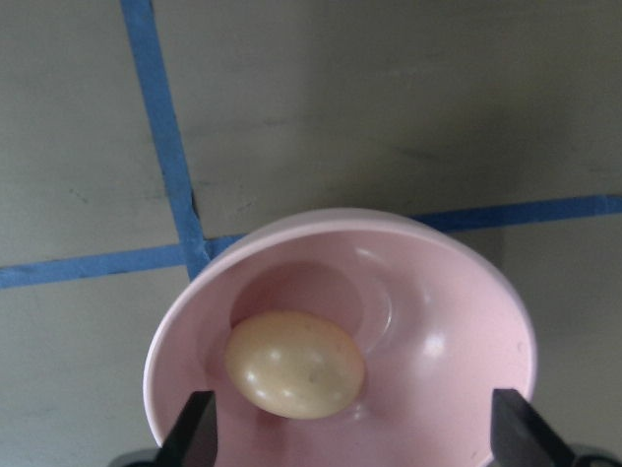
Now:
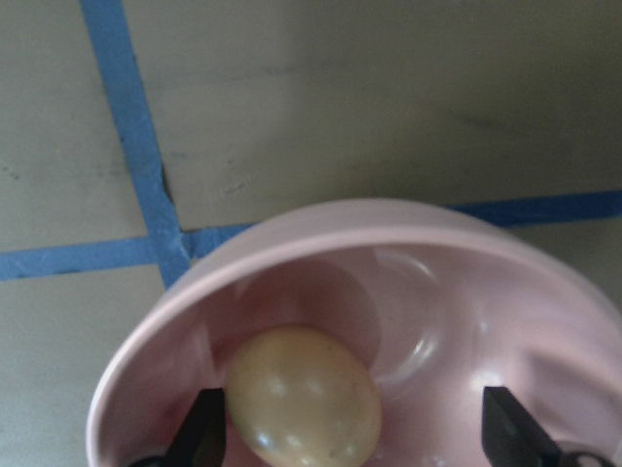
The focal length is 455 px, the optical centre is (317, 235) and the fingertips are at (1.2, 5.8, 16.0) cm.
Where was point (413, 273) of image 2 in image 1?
[376, 263]
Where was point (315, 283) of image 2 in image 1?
[304, 275]
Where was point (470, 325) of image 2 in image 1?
[419, 298]
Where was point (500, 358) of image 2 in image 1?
[443, 324]
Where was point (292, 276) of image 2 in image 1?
[287, 270]
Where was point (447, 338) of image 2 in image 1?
[405, 311]
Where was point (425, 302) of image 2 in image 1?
[386, 285]
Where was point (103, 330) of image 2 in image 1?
[142, 319]
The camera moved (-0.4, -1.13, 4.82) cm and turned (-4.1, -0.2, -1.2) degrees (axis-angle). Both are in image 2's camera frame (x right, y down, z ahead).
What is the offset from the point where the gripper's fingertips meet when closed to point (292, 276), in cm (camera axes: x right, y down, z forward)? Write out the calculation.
Same point in image 1: (287, 270)
Lens distortion: small
With the camera's turn undone = (287, 270) rotated by (4.1, 0.2, 1.2) degrees = (288, 237)
Parallax in y = 237 - 276 = -39 px
Pixels from centre = 237 - 235 = 2 px
Depth = (focal length * move down - pixels from centre * move ahead) / parallax = (455 * (-1.13) - 2 * 4.82) / (-39) = (-514.15 - 9.64) / (-39) = -523.79 / (-39) = 13.4 cm
Right of the camera = (x - centre x) * depth / focal length = (292 - 317) * 13.4 / 455 = -0.7 cm
Down from the camera = (y - centre y) * depth / focal length = (276 - 235) * 13.4 / 455 = 1.2 cm
Offset = (right, down, depth) - fingertips = (-0.7, 1.2, 13.4) - (1.2, 5.8, 16.0) = (-1.9, -4.6, -2.6) cm
Would closing now pinch that exact spot? no
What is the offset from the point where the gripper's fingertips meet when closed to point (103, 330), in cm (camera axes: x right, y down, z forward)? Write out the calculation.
Same point in image 1: (142, 319)
Lens distortion: small
With the camera's turn undone = (142, 319) rotated by (4.1, 0.2, 1.2) degrees = (144, 282)
Parallax in y = 282 - 330 = -48 px
Pixels from centre = 282 - 235 = 47 px
Depth = (focal length * move down - pixels from centre * move ahead) / parallax = (455 * (-1.13) - 47 * 4.82) / (-48) = (-514.15 - 226.54) / (-48) = -740.69 / (-48) = 15.4 cm
Right of the camera = (x - centre x) * depth / focal length = (103 - 317) * 15.4 / 455 = -7.2 cm
Down from the camera = (y - centre y) * depth / focal length = (330 - 235) * 15.4 / 455 = 3.2 cm
Offset = (right, down, depth) - fingertips = (-7.2, 3.2, 15.4) - (1.2, 5.8, 16.0) = (-8.4, -2.6, -0.6) cm
Would closing now pinch that exact spot? no
